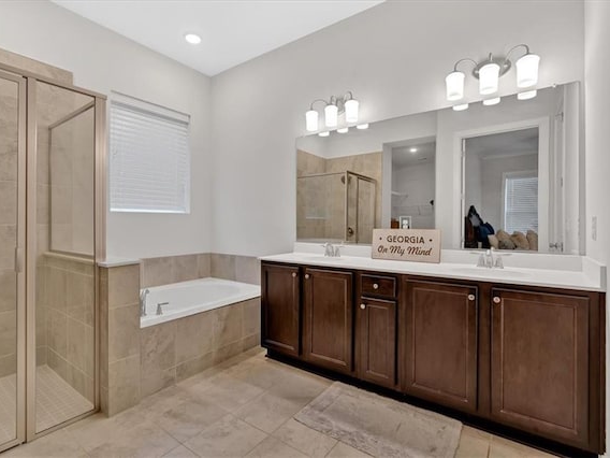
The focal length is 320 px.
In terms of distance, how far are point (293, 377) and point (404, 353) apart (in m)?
0.89

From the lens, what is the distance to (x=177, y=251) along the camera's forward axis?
11.3 ft

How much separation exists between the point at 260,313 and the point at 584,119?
8.81ft

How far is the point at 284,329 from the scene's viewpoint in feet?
8.51

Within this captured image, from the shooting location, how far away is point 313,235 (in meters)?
3.04

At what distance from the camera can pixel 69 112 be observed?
2.09 m

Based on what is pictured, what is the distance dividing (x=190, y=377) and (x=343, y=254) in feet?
5.16

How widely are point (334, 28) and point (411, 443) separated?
3.19 meters

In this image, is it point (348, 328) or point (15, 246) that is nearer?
point (15, 246)

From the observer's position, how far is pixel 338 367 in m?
2.30

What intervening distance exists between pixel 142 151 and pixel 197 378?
2245mm

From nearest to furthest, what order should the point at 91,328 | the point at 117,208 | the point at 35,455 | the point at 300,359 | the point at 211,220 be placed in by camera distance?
the point at 35,455 < the point at 91,328 < the point at 300,359 < the point at 117,208 < the point at 211,220

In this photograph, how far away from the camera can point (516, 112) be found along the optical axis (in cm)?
214

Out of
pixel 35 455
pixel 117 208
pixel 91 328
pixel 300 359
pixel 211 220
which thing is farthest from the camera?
pixel 211 220

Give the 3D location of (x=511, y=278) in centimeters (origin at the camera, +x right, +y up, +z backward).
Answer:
(109, -26, -171)

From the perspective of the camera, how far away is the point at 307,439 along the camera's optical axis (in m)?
1.74

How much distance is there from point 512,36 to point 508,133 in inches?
25.2

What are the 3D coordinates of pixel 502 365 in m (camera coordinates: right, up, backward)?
(1.05, -0.72, -1.72)

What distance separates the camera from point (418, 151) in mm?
2501

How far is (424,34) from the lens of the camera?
8.11ft

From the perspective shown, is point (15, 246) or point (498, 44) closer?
point (15, 246)

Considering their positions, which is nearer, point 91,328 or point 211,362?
point 91,328

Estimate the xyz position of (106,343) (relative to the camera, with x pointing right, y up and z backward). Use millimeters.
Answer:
(-1217, -702, -1927)
